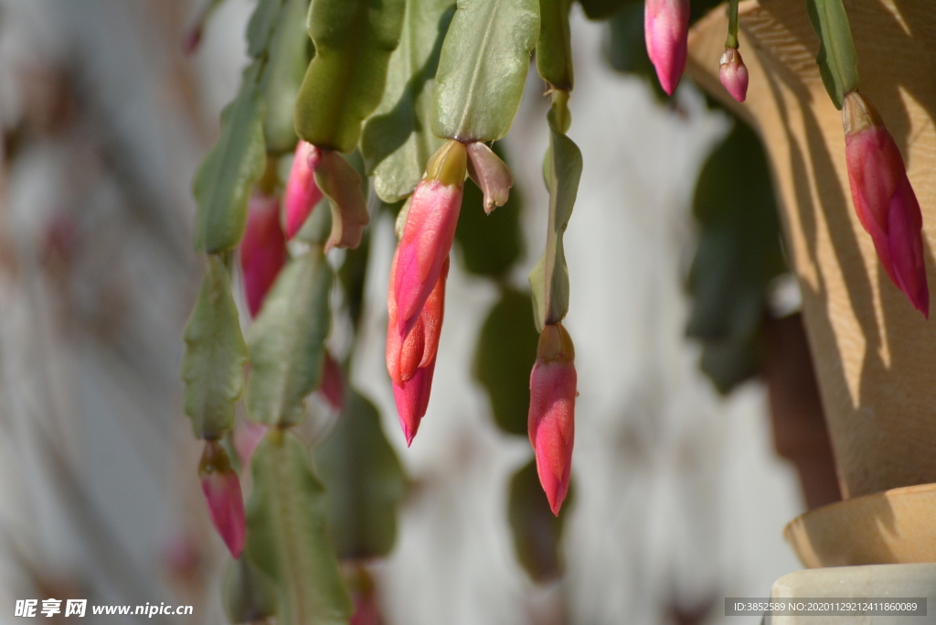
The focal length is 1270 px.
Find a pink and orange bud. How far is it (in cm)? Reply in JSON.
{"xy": [885, 198], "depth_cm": 23.2}
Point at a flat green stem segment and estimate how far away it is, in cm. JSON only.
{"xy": [559, 216], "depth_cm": 24.6}
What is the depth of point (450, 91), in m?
0.239
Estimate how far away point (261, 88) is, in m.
0.323
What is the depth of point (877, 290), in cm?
27.7
